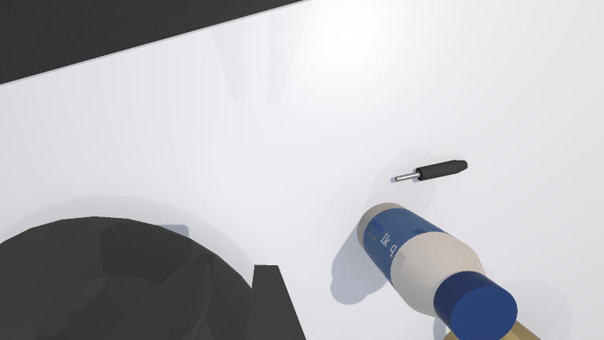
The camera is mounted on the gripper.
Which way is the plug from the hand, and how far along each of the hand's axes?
134 mm right, 15 mm up and 125 mm forward

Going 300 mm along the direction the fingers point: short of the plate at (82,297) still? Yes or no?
no

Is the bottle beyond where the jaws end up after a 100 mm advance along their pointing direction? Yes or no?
no

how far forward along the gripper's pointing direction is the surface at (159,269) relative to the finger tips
~123 mm

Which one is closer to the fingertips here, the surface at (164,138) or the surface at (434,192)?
the surface at (164,138)

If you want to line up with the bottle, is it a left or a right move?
right

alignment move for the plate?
141 mm left and 88 mm down

